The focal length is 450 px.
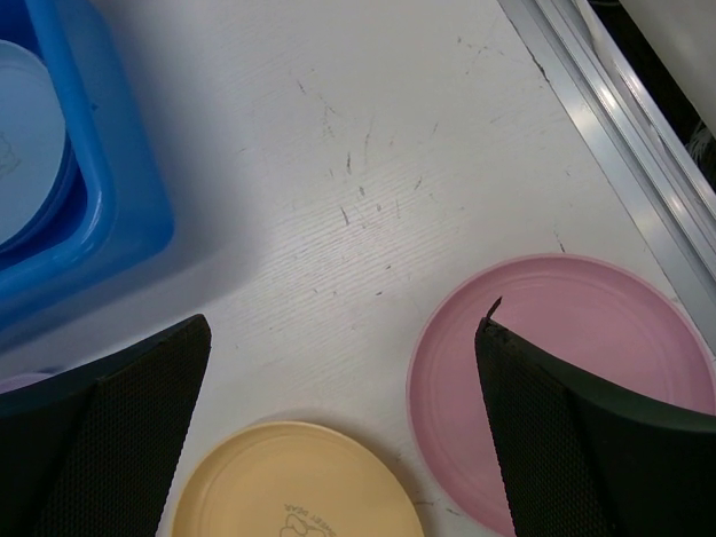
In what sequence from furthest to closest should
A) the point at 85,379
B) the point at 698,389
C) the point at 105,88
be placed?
the point at 105,88 → the point at 698,389 → the point at 85,379

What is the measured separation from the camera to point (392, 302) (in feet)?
1.150

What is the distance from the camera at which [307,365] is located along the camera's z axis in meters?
0.359

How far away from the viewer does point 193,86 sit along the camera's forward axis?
1.330 feet

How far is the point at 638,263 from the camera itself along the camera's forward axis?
31.9 centimetres

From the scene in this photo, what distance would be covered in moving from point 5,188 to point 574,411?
1.658 ft

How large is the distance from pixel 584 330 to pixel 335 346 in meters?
0.186

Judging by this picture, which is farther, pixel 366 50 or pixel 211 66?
pixel 211 66

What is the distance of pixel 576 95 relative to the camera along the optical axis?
13.67 inches

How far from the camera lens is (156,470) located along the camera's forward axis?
0.110 metres

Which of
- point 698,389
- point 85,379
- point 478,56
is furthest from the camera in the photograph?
point 478,56

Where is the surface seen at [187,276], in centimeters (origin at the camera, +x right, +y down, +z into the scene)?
(-14.7, 0.7, 38.7)

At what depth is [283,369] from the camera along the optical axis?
362 mm

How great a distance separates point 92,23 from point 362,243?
287mm

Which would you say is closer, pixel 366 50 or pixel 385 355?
pixel 385 355

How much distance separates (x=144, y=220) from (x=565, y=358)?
0.325 metres

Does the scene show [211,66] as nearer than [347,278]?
No

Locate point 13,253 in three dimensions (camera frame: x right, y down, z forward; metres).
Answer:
(-0.323, -0.014, 0.417)

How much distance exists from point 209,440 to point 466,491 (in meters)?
0.209

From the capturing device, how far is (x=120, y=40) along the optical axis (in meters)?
0.425

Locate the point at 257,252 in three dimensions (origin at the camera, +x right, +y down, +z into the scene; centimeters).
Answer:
(-8.4, -1.3, 37.7)

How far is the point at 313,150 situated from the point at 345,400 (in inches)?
8.08

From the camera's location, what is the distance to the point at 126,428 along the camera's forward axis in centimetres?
9.7
